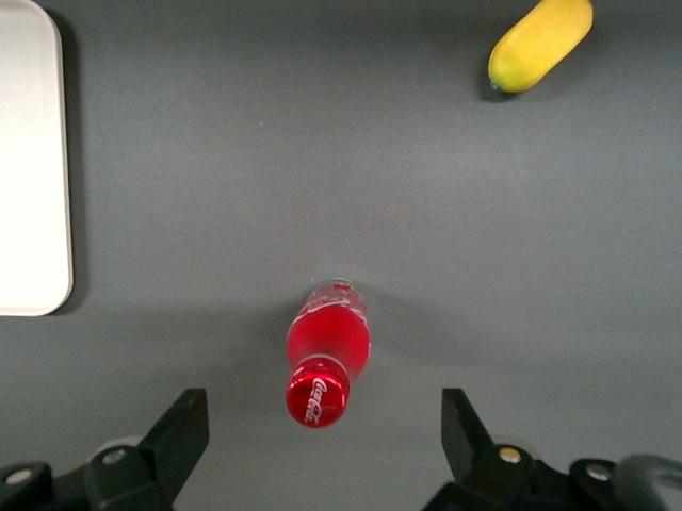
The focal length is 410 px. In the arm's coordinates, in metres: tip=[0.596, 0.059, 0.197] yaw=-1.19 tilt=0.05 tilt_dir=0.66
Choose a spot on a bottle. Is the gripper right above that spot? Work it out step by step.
Bottle: at (324, 352)
Where the gripper would land: (323, 378)
Offset right in the picture ≈ -0.001 m
Offset up in the picture ≈ 0.004 m
Picture right, in the arm's axes = (cos(yaw), sin(yaw)) = (cos(-1.19), sin(-1.19)) = (0.372, -0.928)
Picture up, in the arm's axes = (-sin(yaw), cos(yaw)) = (0.928, 0.372)
Move = offset right × picture right + offset up × picture up = -0.001 × (0.372, -0.928) + 0.004 × (0.928, 0.372) = (0.003, 0.002) m
Goal = tip + move = (0.596, 0.059) + (0.003, 0.002) = (0.599, 0.061) m
Length of the move = √(0.003² + 0.002²) = 0.004 m
Lined up (within 0.02 m)? 0.004 < 0.02, so yes
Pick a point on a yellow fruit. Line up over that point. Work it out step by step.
Yellow fruit: at (540, 44)
Where the gripper would land: (323, 378)
Offset right in the picture ≈ 0.151 m
Offset up in the picture ≈ 0.192 m
Picture right, in the arm's axes = (cos(yaw), sin(yaw)) = (cos(-1.19), sin(-1.19)) = (0.372, -0.928)
Picture up, in the arm's axes = (-sin(yaw), cos(yaw)) = (0.928, 0.372)
Move = offset right × picture right + offset up × picture up = 0.151 × (0.372, -0.928) + 0.192 × (0.928, 0.372) = (0.234, -0.069) m
Goal = tip + move = (0.596, 0.059) + (0.234, -0.069) = (0.830, -0.010) m
Length of the move = √(0.234² + (-0.069)²) = 0.244 m
Lined up before moving (within 0.02 m)? 0.244 ≥ 0.02, so no
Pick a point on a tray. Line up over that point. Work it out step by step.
Tray: at (33, 160)
Where the gripper would land: (323, 378)
Offset right in the picture ≈ -0.262 m
Offset up in the picture ≈ 0.125 m
Picture right, in the arm's axes = (cos(yaw), sin(yaw)) = (cos(-1.19), sin(-1.19)) = (0.372, -0.928)
Picture up, in the arm's axes = (-sin(yaw), cos(yaw)) = (0.928, 0.372)
Move = offset right × picture right + offset up × picture up = -0.262 × (0.372, -0.928) + 0.125 × (0.928, 0.372) = (0.019, 0.290) m
Goal = tip + move = (0.596, 0.059) + (0.019, 0.290) = (0.615, 0.349) m
Length of the move = √(0.019² + 0.290²) = 0.291 m
Lined up before moving (within 0.02 m)? 0.291 ≥ 0.02, so no
